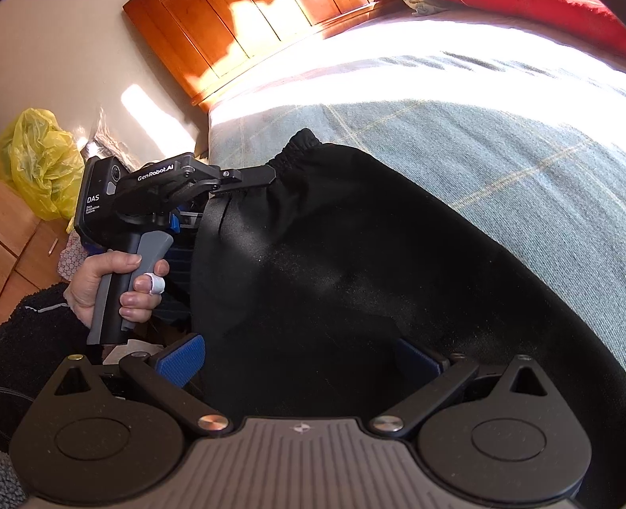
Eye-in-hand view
Prompt: Which sits further from the lens, the black garment at (351, 253) or pixel (535, 350)?
Response: The black garment at (351, 253).

Prompt: How far back from the lens is pixel (289, 347)? A rough figure will do. Write numbers in words.
Response: One hundred eighty-three millimetres.

Prompt: For this image, determine the depth of pixel (242, 293). A rough figure will do. Write numbers in words.
Response: Two hundred twenty-five millimetres.

Prompt: the depth at pixel (95, 270)? A rough figure will do. Write numbers in words.
Response: Two hundred sixteen millimetres.

Prompt: depth from camera for pixel (507, 378)
A rough figure will do. Write numbers in words.
Response: Sixty-seven millimetres.

Prompt: Camera-to-pixel (323, 36) range? A rough figure will do. Write numbers in words.
Response: Eight hundred thirty-eight millimetres.

